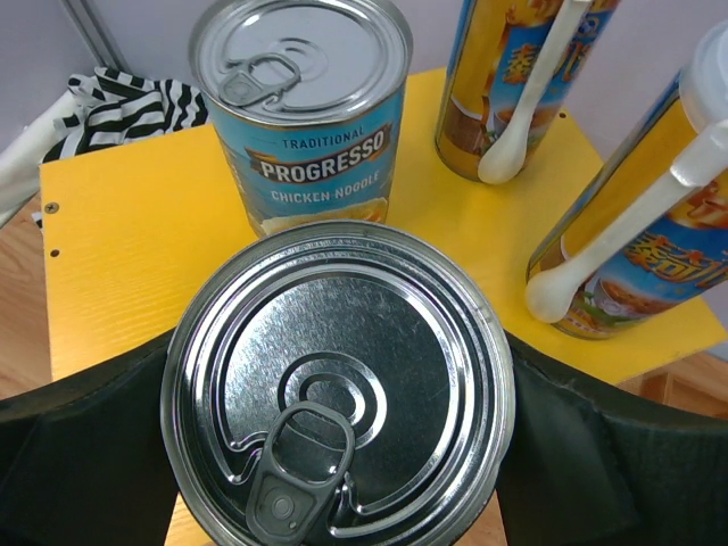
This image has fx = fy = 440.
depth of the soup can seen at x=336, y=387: 10.0 cm
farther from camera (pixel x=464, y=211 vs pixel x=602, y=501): pixel x=464, y=211
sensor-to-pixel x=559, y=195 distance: 27.5 cm
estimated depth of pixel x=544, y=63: 19.2 cm
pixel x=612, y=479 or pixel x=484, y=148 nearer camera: pixel x=612, y=479
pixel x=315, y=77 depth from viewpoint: 16.4 cm
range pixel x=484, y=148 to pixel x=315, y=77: 12.4 cm
